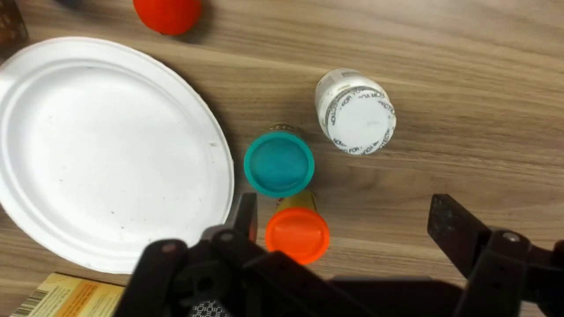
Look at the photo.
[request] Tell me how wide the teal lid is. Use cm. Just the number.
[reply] 5.0
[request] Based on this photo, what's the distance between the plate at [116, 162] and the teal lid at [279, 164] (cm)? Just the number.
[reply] 15.9
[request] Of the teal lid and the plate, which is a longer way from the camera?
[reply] plate
